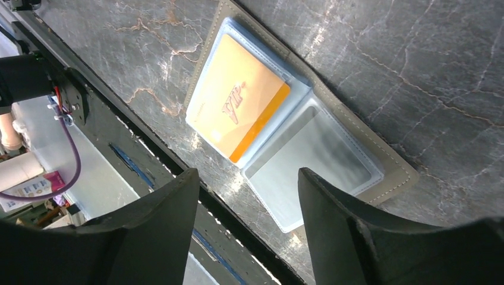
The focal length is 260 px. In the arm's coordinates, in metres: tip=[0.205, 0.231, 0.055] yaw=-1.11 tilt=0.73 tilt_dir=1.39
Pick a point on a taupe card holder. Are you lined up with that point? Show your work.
Taupe card holder: at (399, 173)
Where the gripper would land if it went straight down: (286, 144)
Error right in the image ≈ 0.072 m
Error up in the image ≈ 0.001 m
Image right, in the arm's axes = (cos(yaw), sin(yaw)) = (cos(-1.11), sin(-1.11)) = (0.445, -0.896)
Image up, in the arm's axes = (-sin(yaw), cos(yaw)) = (0.896, 0.445)
Move = error right * image right + error up * image up = 0.072 * (0.445, -0.896) + 0.001 * (0.896, 0.445) = (0.033, -0.064) m
New position = tip + move = (0.205, 0.231) + (0.033, -0.064) = (0.238, 0.167) m
Distance to move = sqrt(0.033^2 + (-0.064)^2) = 0.072 m
Lined up (within 0.02 m)? 0.072 >= 0.02, so no
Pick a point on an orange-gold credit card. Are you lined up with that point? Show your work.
Orange-gold credit card: at (240, 96)
Where the gripper would land if it went straight down: (286, 144)
Error right in the image ≈ -0.031 m
Error up in the image ≈ 0.033 m
Image right, in the arm's axes = (cos(yaw), sin(yaw)) = (cos(-1.11), sin(-1.11)) = (0.445, -0.896)
Image up, in the arm's axes = (-sin(yaw), cos(yaw)) = (0.896, 0.445)
Move = error right * image right + error up * image up = -0.031 * (0.445, -0.896) + 0.033 * (0.896, 0.445) = (0.016, 0.042) m
New position = tip + move = (0.205, 0.231) + (0.016, 0.042) = (0.221, 0.273) m
Distance to move = sqrt(0.016^2 + 0.042^2) = 0.045 m
Lined up (within 0.02 m)? 0.045 >= 0.02, so no
